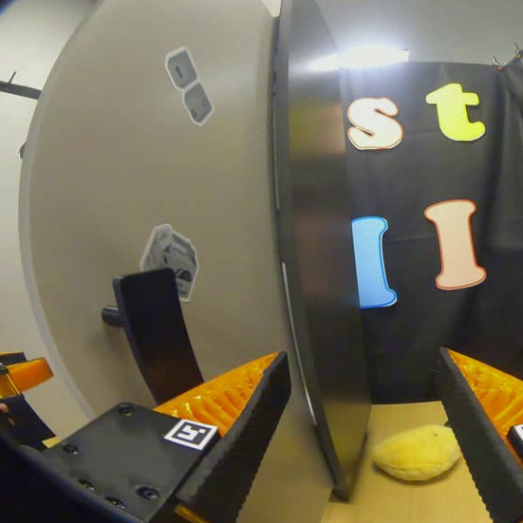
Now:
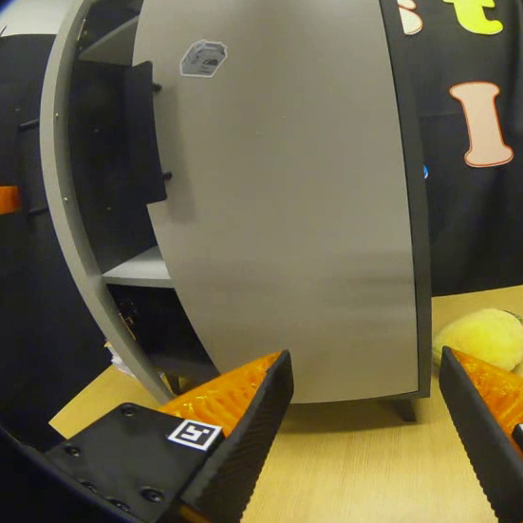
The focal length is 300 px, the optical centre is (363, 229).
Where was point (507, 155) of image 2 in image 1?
[480, 275]
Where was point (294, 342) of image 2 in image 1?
hidden
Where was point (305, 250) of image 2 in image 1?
hidden
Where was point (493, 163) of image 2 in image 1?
[464, 285]
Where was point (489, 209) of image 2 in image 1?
[457, 329]
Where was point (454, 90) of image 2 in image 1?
[429, 211]
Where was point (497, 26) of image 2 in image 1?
[479, 128]
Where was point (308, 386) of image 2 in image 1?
hidden
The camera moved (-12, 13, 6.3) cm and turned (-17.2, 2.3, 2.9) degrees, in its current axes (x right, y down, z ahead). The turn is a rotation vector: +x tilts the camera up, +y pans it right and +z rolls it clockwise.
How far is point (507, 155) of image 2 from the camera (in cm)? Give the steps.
In image 1: (480, 275)
Lens distortion: too large to triangulate
Depth by eye ≈ 84.1 cm
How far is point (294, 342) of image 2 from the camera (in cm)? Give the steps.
In image 1: hidden, so can't triangulate
Depth by eye ≈ 30.3 cm
